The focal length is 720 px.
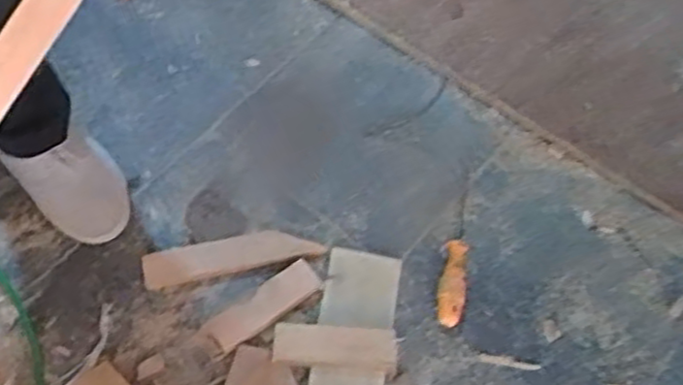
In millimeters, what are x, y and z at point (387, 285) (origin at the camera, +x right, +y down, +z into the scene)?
(51, 104, 799)

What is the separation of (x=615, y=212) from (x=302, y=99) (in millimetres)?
413

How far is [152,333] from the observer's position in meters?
0.777

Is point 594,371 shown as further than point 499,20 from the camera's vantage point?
No

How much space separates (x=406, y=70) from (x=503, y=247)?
0.280 metres

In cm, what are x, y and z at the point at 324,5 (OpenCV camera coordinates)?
(-2.3, -25.8, 98.8)

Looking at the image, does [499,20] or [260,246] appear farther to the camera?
[499,20]

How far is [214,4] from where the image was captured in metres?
1.007

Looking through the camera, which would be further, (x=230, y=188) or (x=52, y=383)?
(x=230, y=188)

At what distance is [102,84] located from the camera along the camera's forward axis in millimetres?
932

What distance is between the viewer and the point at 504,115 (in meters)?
0.913

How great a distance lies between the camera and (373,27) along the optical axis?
0.967 metres

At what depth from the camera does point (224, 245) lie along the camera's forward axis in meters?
0.826

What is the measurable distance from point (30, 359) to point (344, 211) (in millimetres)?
381

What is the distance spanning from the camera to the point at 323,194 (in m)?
0.872

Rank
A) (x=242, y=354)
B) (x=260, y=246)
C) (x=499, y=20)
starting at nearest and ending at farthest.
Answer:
(x=242, y=354) < (x=260, y=246) < (x=499, y=20)

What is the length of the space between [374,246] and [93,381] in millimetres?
337

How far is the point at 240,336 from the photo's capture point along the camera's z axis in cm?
77.4

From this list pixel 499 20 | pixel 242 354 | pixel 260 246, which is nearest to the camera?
pixel 242 354

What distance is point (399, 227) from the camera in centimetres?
84.6

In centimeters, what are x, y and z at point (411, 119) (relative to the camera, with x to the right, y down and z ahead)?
(9.1, -9.5, 93.3)

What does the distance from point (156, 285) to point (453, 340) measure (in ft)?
1.098

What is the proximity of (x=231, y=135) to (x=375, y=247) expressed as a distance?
0.240m
